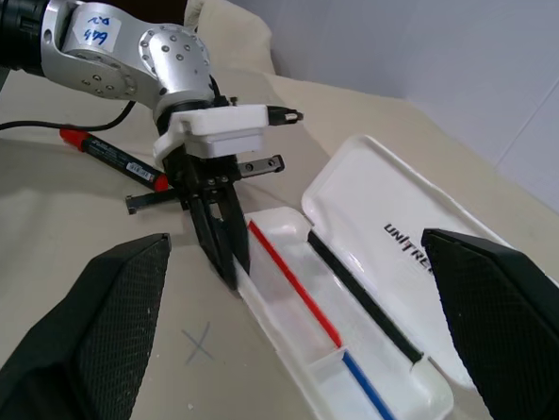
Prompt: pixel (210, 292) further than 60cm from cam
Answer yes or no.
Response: No

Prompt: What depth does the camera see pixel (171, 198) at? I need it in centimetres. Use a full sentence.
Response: The camera sees pixel (171, 198) at a depth of 28.9cm.

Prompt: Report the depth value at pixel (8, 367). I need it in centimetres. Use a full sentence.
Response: The z-distance from the camera to pixel (8, 367) is 5.3cm.

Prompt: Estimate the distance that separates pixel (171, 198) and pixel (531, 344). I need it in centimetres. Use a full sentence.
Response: The distance separating pixel (171, 198) and pixel (531, 344) is roughly 26.1cm.

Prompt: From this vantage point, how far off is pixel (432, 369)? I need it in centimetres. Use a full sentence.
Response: Pixel (432, 369) lies at roughly 25.8cm from the camera.

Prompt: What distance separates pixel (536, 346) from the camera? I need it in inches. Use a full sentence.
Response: The depth of pixel (536, 346) is 2.4in.

